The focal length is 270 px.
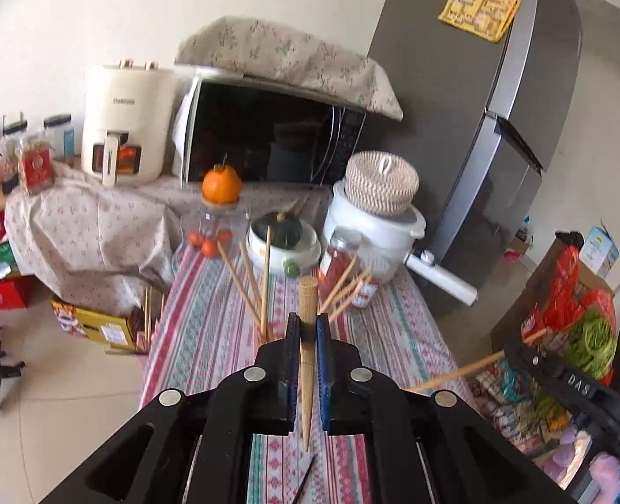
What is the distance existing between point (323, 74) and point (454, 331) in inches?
47.15

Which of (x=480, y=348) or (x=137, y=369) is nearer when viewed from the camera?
(x=137, y=369)

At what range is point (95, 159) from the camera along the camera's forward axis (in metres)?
0.480

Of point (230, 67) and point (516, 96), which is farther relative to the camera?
point (516, 96)

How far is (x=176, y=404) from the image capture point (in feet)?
0.207

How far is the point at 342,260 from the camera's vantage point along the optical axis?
55.4cm

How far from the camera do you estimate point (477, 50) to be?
510 millimetres

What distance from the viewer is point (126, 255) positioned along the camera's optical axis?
0.598 m

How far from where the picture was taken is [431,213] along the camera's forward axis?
0.765 meters

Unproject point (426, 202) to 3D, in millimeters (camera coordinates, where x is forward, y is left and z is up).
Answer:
(776, -358, 153)

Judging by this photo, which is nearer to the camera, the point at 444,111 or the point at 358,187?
the point at 358,187

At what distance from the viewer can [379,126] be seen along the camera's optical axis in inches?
34.94

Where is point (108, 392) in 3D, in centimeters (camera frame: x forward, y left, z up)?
(50.9, 54.6, -37.8)

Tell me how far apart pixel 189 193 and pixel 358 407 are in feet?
2.196

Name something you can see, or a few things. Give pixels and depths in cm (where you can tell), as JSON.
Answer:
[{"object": "pale wooden chopstick", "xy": [307, 364]}, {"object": "green squash", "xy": [281, 236], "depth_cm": 58.5}, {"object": "dark chopstick", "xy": [295, 500]}, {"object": "microwave", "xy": [266, 139], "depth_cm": 62.3}, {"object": "air fryer", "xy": [127, 126], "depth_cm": 47.4}, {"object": "woven lid", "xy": [381, 184], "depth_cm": 53.2}]

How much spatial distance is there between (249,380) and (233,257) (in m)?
0.564

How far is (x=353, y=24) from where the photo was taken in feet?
2.542

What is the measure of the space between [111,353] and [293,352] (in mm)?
813
